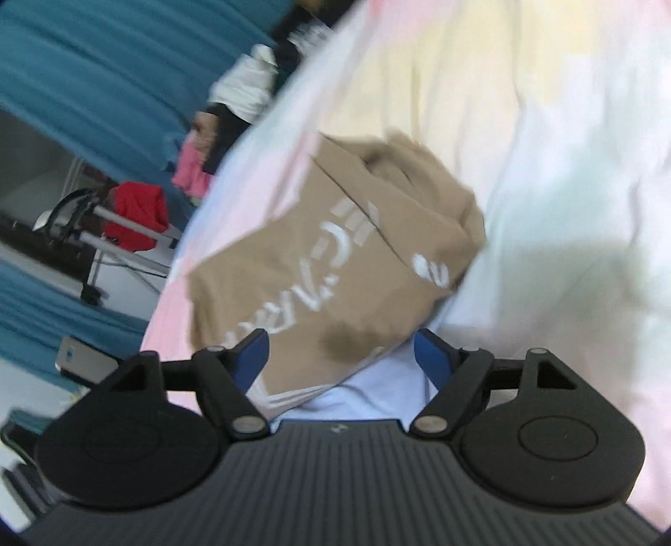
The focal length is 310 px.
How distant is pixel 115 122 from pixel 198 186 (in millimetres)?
570

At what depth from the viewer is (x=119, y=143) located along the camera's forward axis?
1102mm

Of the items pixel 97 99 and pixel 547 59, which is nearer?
pixel 547 59

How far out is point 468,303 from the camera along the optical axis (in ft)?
0.581

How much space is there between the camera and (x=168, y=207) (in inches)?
48.18

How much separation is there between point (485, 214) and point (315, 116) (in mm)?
287

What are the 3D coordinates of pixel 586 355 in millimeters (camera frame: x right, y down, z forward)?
(125, 47, 117)

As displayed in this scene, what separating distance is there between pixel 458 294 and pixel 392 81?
9.72 inches

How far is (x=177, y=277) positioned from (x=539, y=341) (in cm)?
55.5

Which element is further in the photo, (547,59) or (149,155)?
(149,155)

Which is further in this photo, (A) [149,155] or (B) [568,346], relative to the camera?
(A) [149,155]

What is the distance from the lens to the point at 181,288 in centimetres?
48.3

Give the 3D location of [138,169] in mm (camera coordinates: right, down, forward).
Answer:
(-956, -439, 1204)

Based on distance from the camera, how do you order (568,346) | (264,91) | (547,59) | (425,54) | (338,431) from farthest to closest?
(264,91) → (425,54) → (547,59) → (568,346) → (338,431)

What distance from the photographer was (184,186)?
117.2 centimetres

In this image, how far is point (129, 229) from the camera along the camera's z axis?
42.85 inches

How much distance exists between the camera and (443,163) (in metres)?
0.223

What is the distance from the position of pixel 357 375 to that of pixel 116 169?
4.889ft

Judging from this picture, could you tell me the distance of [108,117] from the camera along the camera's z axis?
1.014 m

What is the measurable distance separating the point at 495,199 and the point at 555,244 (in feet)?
0.174

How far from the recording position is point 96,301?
54.99 inches

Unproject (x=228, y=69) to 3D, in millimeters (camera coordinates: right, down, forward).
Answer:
(-538, -930, 1220)

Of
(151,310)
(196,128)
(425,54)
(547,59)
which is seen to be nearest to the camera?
(547,59)
